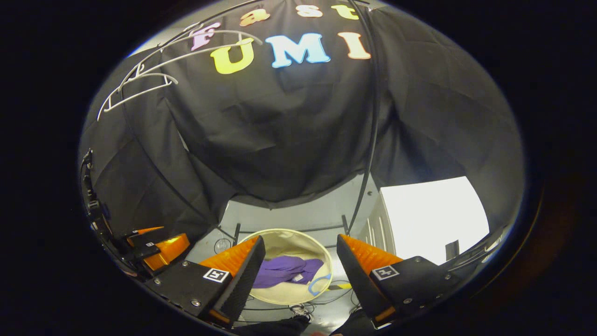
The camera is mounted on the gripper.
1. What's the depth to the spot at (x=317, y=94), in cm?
78 cm
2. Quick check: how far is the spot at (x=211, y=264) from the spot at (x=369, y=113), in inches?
44 in
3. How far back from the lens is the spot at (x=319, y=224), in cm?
110 cm
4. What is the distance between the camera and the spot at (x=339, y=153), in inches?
43 in
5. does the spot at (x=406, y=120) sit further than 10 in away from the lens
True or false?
true
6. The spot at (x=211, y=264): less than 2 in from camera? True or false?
false
